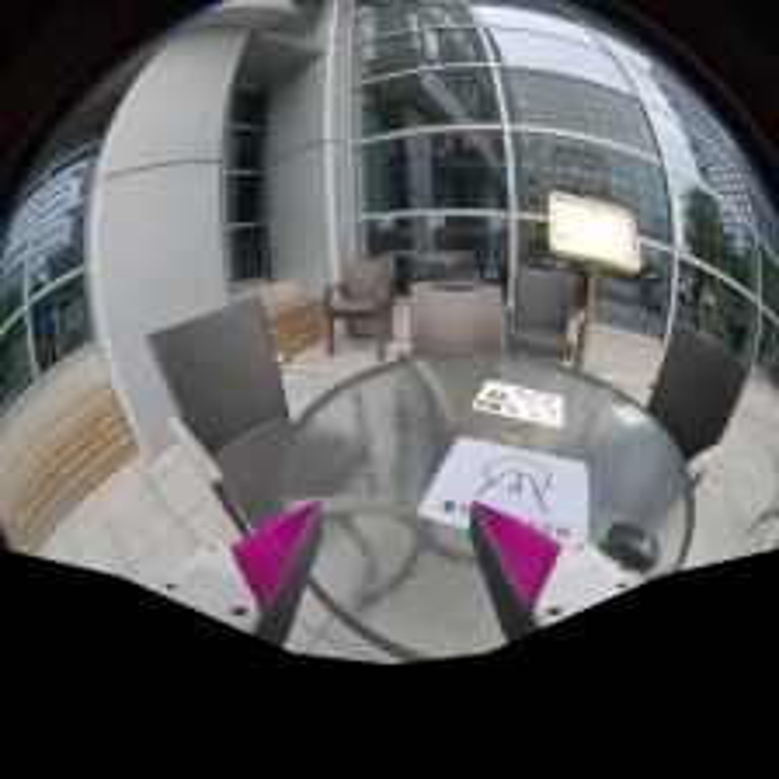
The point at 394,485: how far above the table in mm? 0 millimeters
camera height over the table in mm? 359 millimeters
